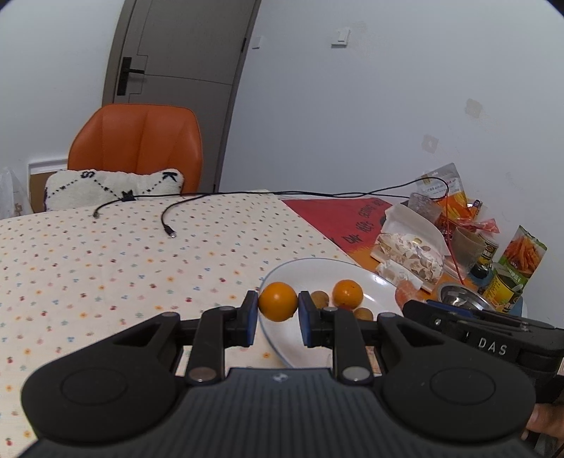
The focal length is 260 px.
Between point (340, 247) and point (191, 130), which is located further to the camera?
point (191, 130)

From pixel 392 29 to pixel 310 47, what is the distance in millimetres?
457

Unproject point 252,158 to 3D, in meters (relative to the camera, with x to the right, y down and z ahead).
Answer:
(-0.168, -0.459, 1.519)

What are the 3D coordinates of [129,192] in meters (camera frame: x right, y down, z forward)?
(-0.448, -0.126, 0.680)

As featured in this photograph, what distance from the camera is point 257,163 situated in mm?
1481

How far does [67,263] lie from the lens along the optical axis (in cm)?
25.9

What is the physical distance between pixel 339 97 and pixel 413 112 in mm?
349

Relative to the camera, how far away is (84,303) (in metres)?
0.22

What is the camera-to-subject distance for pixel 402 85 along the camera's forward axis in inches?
29.49

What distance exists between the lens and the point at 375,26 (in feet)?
2.48

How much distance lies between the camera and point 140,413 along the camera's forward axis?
0.135 ft

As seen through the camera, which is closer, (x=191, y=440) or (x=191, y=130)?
(x=191, y=440)

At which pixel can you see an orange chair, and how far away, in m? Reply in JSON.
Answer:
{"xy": [138, 146], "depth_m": 0.754}

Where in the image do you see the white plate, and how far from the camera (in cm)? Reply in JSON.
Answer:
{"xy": [302, 269], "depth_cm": 33.0}

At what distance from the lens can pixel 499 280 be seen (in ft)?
1.15

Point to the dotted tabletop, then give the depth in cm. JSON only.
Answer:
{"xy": [105, 267], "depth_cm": 28.0}

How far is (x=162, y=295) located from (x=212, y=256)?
0.340ft

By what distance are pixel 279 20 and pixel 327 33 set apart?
0.45 m

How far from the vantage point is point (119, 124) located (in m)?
0.70

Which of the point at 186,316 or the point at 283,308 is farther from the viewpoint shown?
the point at 186,316
